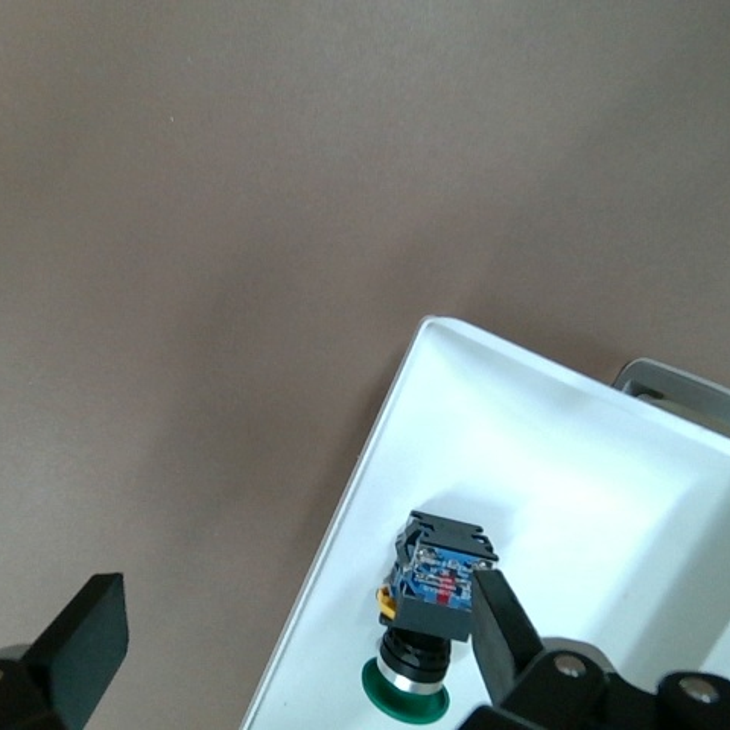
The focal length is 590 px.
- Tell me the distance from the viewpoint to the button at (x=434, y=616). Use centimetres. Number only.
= 22.7
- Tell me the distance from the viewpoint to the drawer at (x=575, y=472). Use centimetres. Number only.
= 24.9
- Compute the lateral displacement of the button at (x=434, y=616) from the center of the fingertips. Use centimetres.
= right by 4.9
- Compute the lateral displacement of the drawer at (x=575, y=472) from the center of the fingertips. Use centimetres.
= right by 11.3
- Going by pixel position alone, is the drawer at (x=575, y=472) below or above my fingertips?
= above
